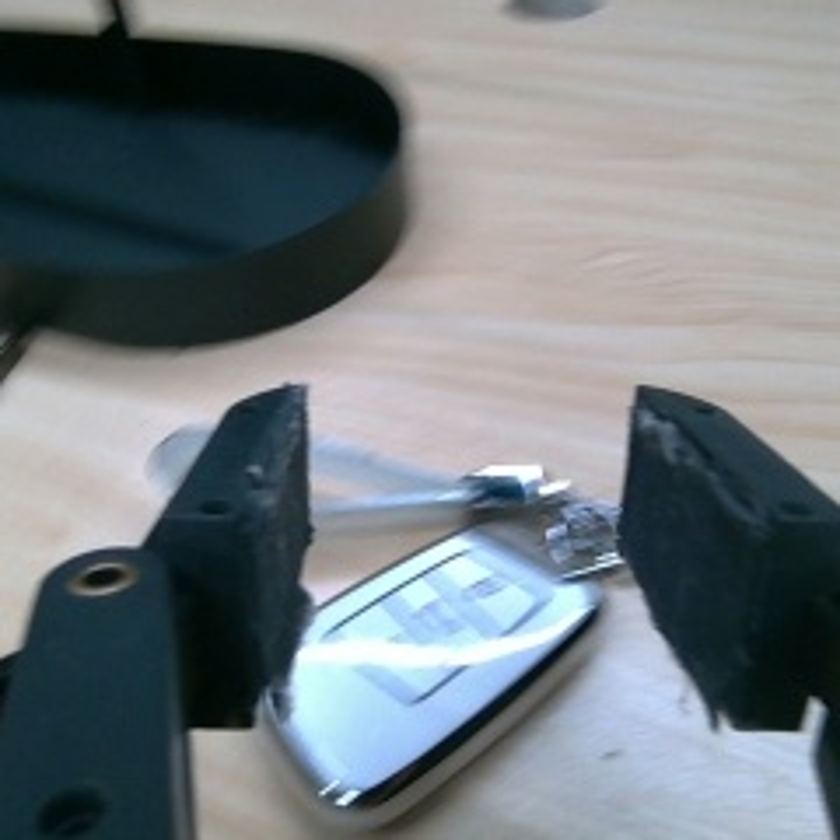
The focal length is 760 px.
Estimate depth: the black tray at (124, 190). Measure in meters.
0.298 meters from the camera.
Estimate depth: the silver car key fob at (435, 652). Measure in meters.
0.141 meters from the camera.
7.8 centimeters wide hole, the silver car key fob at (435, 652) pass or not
yes
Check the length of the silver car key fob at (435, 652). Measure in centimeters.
6.1 centimeters.
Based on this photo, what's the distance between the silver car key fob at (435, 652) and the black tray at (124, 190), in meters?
roughly 0.236 meters
